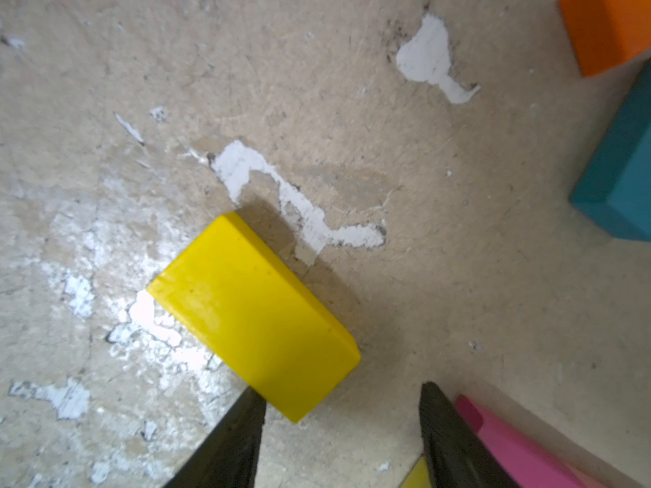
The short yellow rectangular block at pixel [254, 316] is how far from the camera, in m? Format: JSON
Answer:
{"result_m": 0.084}
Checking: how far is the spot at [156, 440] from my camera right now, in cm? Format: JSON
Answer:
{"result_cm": 10.2}
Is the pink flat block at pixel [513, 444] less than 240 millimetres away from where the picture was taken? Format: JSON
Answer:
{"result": true}
